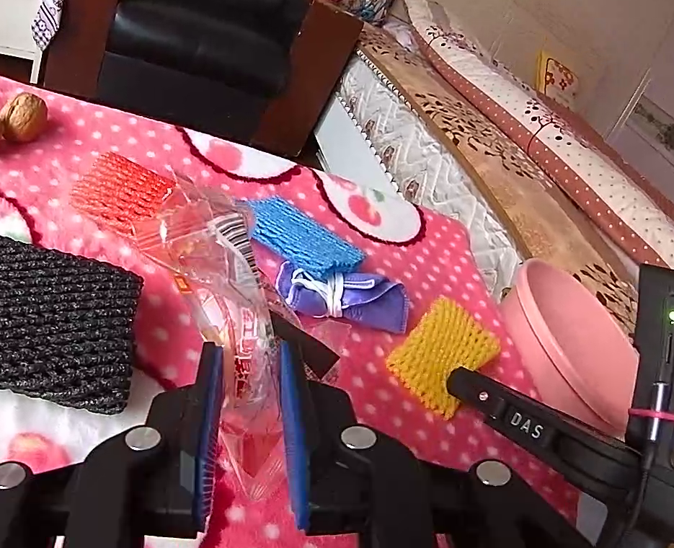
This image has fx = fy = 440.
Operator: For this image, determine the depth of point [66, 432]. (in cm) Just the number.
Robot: 15.0
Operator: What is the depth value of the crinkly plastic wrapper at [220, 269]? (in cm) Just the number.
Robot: 13.3
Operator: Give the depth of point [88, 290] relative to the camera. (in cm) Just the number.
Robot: 18.1
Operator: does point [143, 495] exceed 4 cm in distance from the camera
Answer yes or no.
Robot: yes
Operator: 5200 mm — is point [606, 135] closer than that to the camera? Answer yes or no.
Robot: yes
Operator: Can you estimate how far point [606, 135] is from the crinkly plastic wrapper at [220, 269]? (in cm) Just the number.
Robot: 336.5
